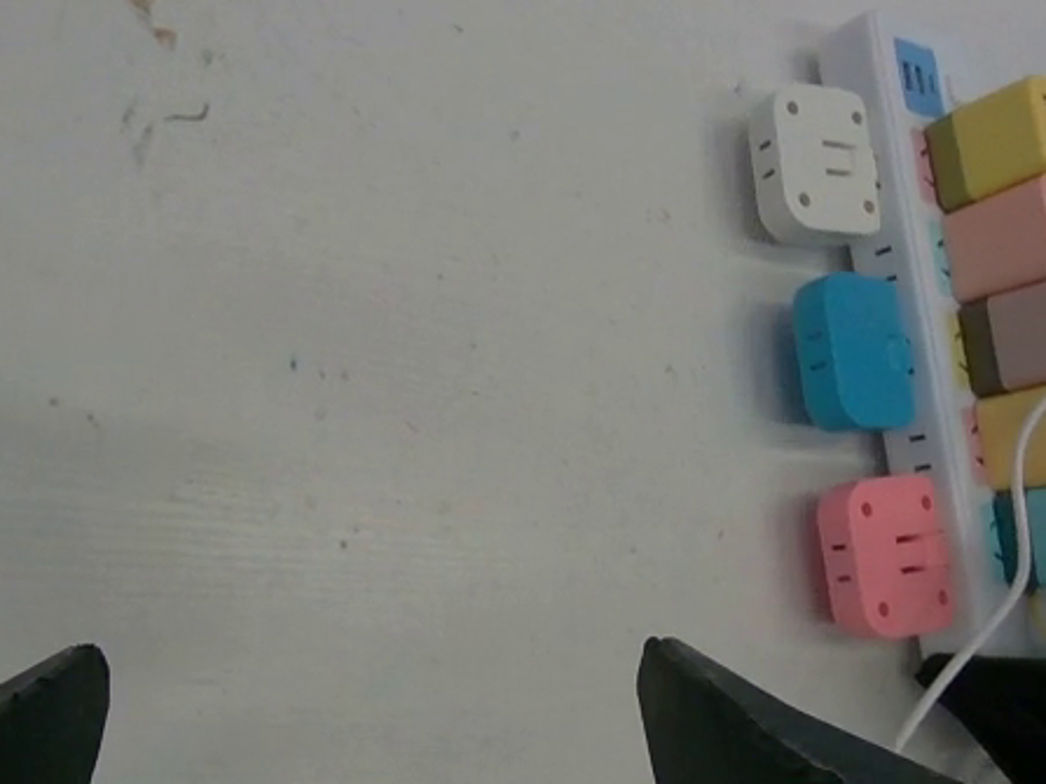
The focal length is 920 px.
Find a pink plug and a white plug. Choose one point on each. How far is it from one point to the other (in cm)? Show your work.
Pink plug: at (883, 558), depth ≈ 37.4 cm
White plug: at (815, 162), depth ≈ 39.5 cm
Offset in the image plane ≈ 17.2 cm
Depth offset = 39.5 − 37.4 = 2.1 cm
Distance = √(offset in the image plane² + depth offset²) = √(17.2² + 2.1²) = 17.3 cm
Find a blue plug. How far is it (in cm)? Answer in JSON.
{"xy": [855, 352], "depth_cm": 37.6}
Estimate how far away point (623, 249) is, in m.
0.37
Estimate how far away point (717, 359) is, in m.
0.38
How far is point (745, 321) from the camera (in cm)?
39.3
